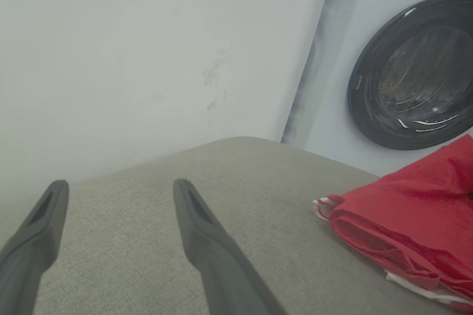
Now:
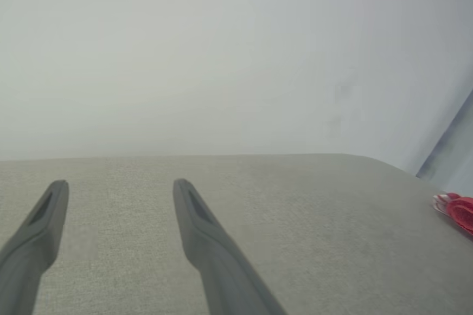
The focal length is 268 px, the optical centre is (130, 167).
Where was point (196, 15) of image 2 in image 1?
[33, 12]
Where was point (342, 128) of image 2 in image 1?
[216, 113]
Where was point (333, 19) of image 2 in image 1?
[185, 7]
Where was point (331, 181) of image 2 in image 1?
[226, 182]
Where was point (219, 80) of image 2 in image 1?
[85, 87]
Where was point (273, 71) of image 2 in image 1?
[140, 68]
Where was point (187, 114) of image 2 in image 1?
[58, 133]
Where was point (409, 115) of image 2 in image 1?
[265, 90]
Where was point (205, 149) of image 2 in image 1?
[91, 167]
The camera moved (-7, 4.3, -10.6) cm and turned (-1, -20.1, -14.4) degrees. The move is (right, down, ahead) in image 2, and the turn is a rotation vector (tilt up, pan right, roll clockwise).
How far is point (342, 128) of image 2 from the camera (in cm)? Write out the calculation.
Same point in image 1: (216, 113)
Lens distortion: too large to triangulate
Depth by eye ≈ 75.6 cm
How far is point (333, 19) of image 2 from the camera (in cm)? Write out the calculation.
Same point in image 1: (185, 7)
Lens distortion: too large to triangulate
Depth by eye ≈ 59.7 cm
